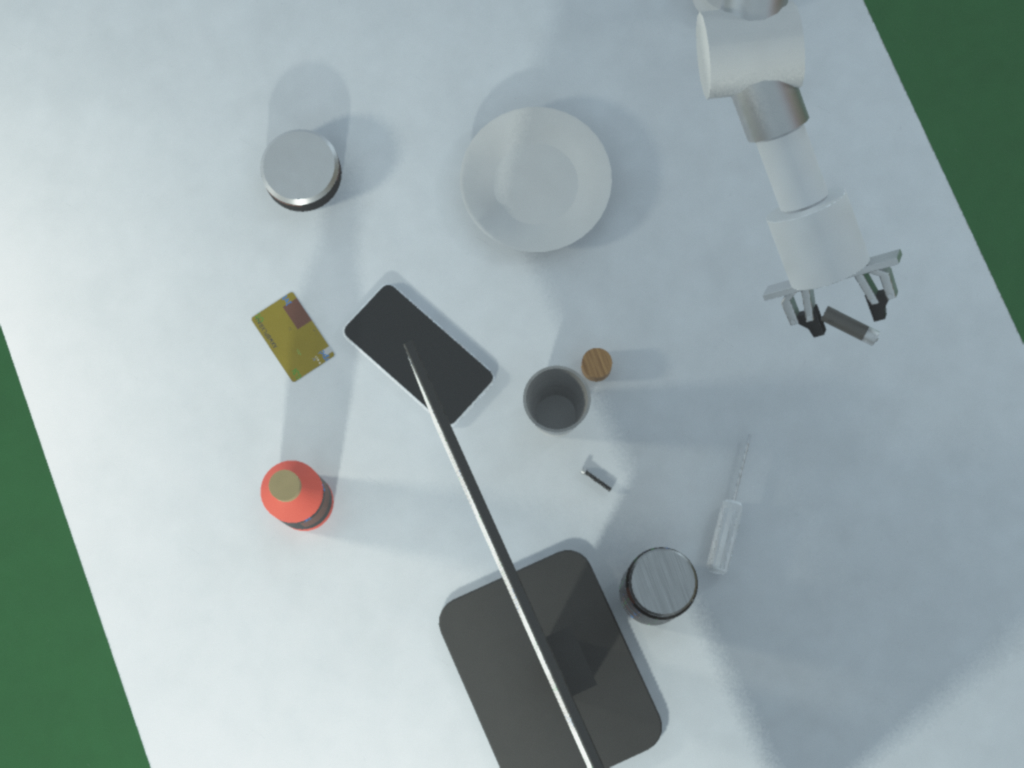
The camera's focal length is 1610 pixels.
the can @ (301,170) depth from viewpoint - 1.7 metres
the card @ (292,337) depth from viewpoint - 1.7 metres
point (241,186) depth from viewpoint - 1.8 metres
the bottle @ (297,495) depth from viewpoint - 1.6 metres
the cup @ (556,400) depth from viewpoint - 1.7 metres
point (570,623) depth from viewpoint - 1.7 metres
